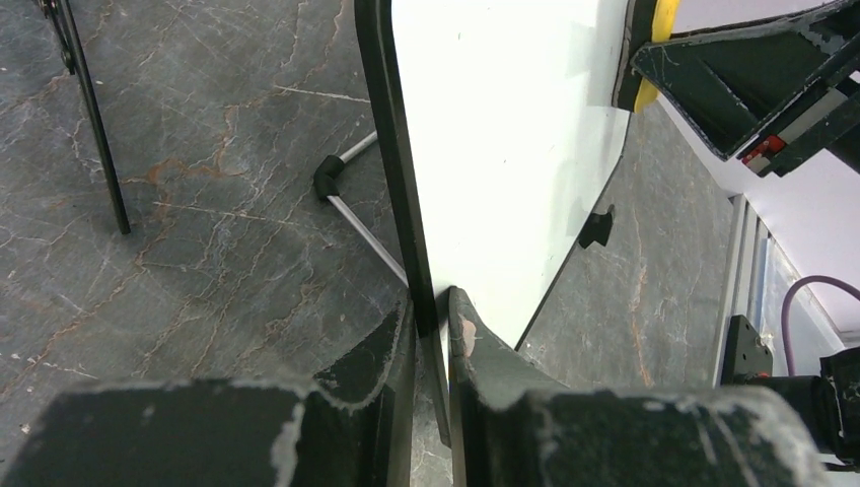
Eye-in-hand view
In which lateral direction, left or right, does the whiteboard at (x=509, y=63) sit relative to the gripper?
right

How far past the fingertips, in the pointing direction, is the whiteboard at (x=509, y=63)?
1.8 inches

